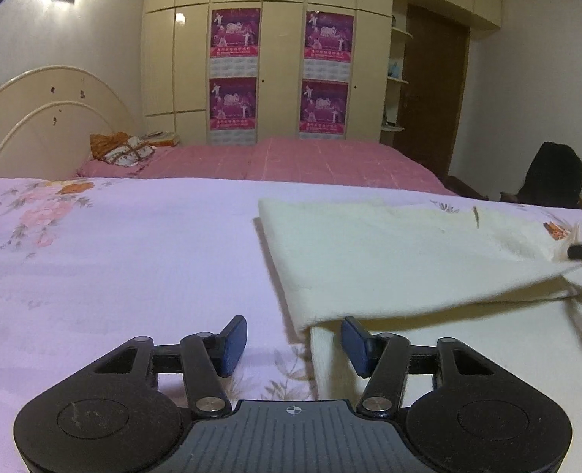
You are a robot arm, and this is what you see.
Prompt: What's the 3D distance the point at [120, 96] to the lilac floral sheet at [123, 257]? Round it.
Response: Approx. 209 centimetres.

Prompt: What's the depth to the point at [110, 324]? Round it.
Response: Approx. 13 centimetres.

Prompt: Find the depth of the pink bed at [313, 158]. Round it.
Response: Approx. 142 centimetres.

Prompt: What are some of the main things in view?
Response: Cloth, patterned sheet, bed, cupboards, posters

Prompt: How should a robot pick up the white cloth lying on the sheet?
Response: Pinch a loose edge of the cloth gently and lift it slowly so the sheet underneath is not caught.

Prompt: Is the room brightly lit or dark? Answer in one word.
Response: Bright

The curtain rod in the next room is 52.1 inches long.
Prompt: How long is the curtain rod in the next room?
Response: 52.1 inches

